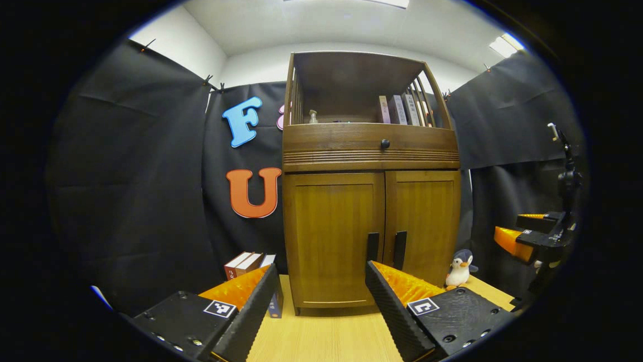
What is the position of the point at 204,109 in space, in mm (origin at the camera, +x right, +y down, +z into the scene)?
(-693, -492, 811)

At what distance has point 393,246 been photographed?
0.448 m

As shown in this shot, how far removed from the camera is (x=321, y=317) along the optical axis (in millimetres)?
449

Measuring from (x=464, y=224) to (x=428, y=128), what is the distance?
1.057m

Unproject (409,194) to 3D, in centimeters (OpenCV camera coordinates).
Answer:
(24.5, 4.1, 45.2)

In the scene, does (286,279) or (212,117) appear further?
(212,117)

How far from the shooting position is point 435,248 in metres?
0.439

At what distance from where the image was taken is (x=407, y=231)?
446mm

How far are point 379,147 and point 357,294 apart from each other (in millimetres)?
512

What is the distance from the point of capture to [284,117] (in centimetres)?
48.6

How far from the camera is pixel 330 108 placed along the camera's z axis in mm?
845

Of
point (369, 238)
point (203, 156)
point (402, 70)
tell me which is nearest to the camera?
point (369, 238)

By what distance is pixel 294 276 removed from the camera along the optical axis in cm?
45.3

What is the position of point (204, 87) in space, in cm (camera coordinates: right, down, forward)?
(-73.3, -68.0, 78.8)

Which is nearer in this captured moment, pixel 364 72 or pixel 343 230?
pixel 343 230

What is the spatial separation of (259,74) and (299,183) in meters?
1.122

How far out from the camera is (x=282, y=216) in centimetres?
89.0

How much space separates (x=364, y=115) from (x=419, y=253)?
0.753 meters

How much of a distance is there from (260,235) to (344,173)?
676 mm

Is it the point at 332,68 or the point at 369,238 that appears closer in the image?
the point at 369,238

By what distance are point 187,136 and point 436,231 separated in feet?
3.858

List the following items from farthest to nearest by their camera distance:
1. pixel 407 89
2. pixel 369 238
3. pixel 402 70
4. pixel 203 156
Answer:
pixel 203 156 > pixel 407 89 > pixel 402 70 > pixel 369 238

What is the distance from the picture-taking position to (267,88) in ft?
3.142
